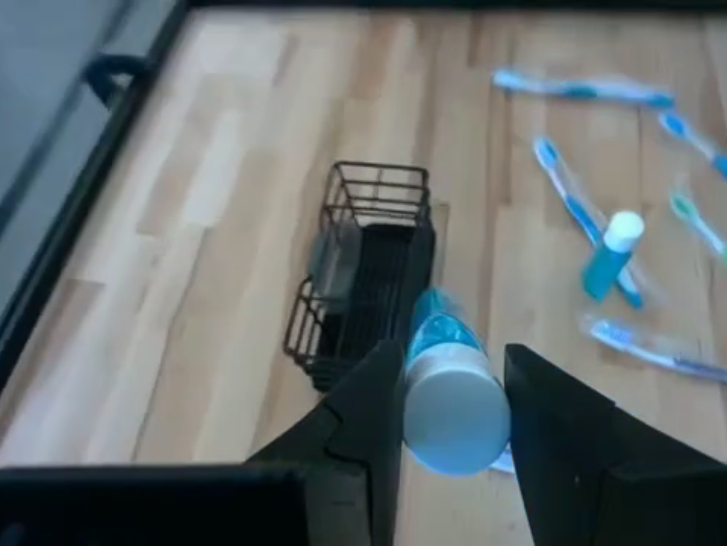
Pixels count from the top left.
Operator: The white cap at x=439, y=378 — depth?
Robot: Looks like 9.0 centimeters.
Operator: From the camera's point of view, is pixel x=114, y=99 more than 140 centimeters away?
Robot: nope
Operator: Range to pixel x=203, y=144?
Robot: About 54.1 centimeters from the camera.
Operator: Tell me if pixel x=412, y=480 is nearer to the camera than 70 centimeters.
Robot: yep
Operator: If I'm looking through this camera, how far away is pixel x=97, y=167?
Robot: Pixel x=97, y=167 sits about 53.1 centimeters away.
